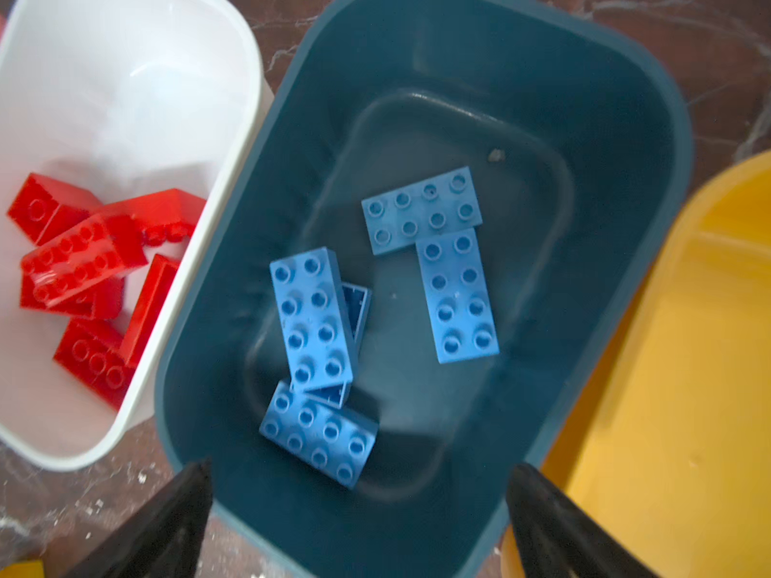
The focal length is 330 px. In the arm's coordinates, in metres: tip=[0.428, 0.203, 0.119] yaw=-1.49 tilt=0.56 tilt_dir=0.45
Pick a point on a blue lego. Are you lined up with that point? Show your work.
Blue lego: at (329, 436)
Where the gripper would land: (389, 388)
Offset right in the picture: about -0.031 m
Offset up in the picture: about -0.022 m
Picture right, in the arm's axes = (cos(yaw), sin(yaw)) = (cos(-1.49), sin(-1.49)) = (0.081, -0.997)
Picture up, in the arm's axes = (-sin(yaw), cos(yaw)) = (0.997, 0.081)
Move = offset right * picture right + offset up * picture up = -0.031 * (0.081, -0.997) + (-0.022) * (0.997, 0.081) = (-0.024, 0.029) m
Target = tip + move = (0.428, 0.203) + (-0.024, 0.029) = (0.404, 0.232) m
Distance to move = sqrt((-0.024)^2 + 0.029^2) = 0.038 m
Lined up (within 0.02 m)? 0.038 >= 0.02, so no
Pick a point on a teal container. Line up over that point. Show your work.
Teal container: at (422, 87)
Where the gripper would land: (389, 388)
Offset right in the picture: about 0.021 m
Offset up in the picture: about 0.166 m
Picture right, in the arm's axes = (cos(yaw), sin(yaw)) = (cos(-1.49), sin(-1.49)) = (0.081, -0.997)
Picture up, in the arm's axes = (-sin(yaw), cos(yaw)) = (0.997, 0.081)
Move = offset right * picture right + offset up * picture up = 0.021 * (0.081, -0.997) + 0.166 * (0.997, 0.081) = (0.167, -0.007) m
Target = tip + move = (0.428, 0.203) + (0.167, -0.007) = (0.595, 0.196) m
Distance to move = sqrt(0.167^2 + (-0.007)^2) = 0.167 m
Lined up before moving (within 0.02 m)? 0.167 >= 0.02, so no
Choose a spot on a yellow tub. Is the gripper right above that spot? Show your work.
Yellow tub: at (689, 456)
Where the gripper would land: (389, 388)
Offset right in the picture: about 0.155 m
Offset up in the picture: about -0.026 m
Picture right, in the arm's axes = (cos(yaw), sin(yaw)) = (cos(-1.49), sin(-1.49)) = (0.081, -0.997)
Picture up, in the arm's axes = (-sin(yaw), cos(yaw)) = (0.997, 0.081)
Move = offset right * picture right + offset up * picture up = 0.155 * (0.081, -0.997) + (-0.026) * (0.997, 0.081) = (-0.013, -0.157) m
Target = tip + move = (0.428, 0.203) + (-0.013, -0.157) = (0.415, 0.046) m
Distance to move = sqrt((-0.013)^2 + (-0.157)^2) = 0.158 m
Lined up (within 0.02 m)? 0.158 >= 0.02, so no
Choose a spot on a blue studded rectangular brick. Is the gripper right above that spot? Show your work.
Blue studded rectangular brick: at (432, 207)
Where the gripper would land: (389, 388)
Offset right in the picture: about 0.026 m
Offset up in the picture: about 0.099 m
Picture right, in the arm's axes = (cos(yaw), sin(yaw)) = (cos(-1.49), sin(-1.49)) = (0.081, -0.997)
Picture up, in the arm's axes = (-sin(yaw), cos(yaw)) = (0.997, 0.081)
Move = offset right * picture right + offset up * picture up = 0.026 * (0.081, -0.997) + 0.099 * (0.997, 0.081) = (0.101, -0.018) m
Target = tip + move = (0.428, 0.203) + (0.101, -0.018) = (0.529, 0.185) m
Distance to move = sqrt(0.101^2 + (-0.018)^2) = 0.103 m
Lined up (within 0.02 m)? 0.103 >= 0.02, so no
